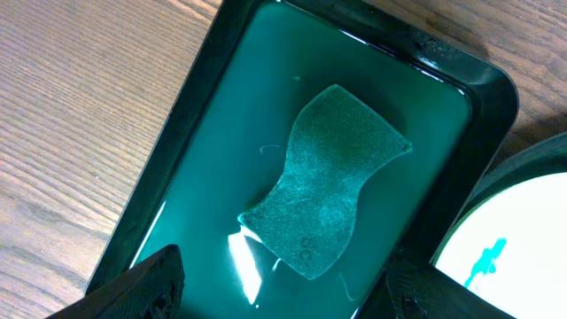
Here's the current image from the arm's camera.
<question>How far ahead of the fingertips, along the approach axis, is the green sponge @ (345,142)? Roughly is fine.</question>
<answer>0.10 meters</answer>
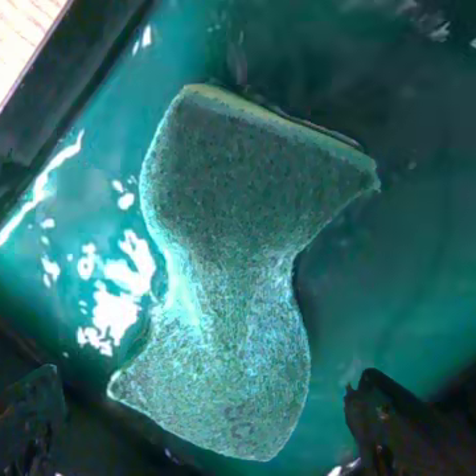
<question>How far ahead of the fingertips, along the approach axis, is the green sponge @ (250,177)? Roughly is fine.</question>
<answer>0.05 meters</answer>
